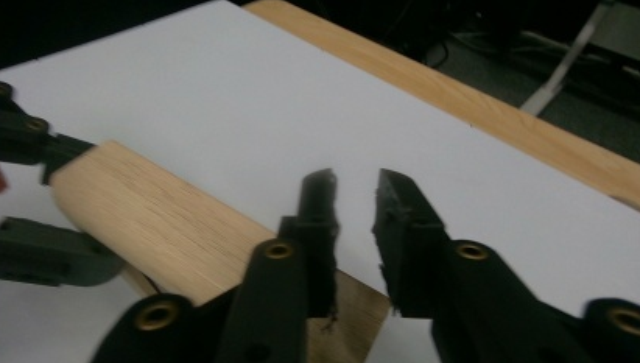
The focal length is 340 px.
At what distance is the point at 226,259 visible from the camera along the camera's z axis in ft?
0.34

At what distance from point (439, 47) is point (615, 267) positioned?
1.71 m

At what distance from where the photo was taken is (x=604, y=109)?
4.738 ft

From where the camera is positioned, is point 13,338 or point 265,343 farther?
point 13,338

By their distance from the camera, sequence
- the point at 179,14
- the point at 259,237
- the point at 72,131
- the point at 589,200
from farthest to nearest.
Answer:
the point at 179,14 → the point at 72,131 → the point at 589,200 → the point at 259,237

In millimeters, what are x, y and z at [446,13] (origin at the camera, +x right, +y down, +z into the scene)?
(625, -833, 1668)

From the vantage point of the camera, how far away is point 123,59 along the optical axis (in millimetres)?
384

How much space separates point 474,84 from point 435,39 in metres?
0.36

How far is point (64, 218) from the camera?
0.803ft

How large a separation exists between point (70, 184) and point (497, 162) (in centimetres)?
31.1

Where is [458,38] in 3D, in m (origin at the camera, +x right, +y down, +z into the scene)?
(0.731, -0.755, 1.775)

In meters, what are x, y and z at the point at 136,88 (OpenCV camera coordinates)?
(-0.191, -0.097, 0.353)

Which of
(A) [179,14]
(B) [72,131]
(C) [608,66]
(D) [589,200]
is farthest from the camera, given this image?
(C) [608,66]

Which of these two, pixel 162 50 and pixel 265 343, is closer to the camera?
pixel 265 343

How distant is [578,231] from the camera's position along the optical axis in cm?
26.0

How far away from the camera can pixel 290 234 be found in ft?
0.26

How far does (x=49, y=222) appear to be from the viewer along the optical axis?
24.3 cm

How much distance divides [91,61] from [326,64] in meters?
0.27

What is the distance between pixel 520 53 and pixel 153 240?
2.04 meters

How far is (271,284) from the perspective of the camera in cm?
6.0

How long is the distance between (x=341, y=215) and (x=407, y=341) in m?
0.10

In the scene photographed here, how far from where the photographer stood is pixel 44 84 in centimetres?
34.7

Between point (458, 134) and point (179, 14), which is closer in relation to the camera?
point (458, 134)
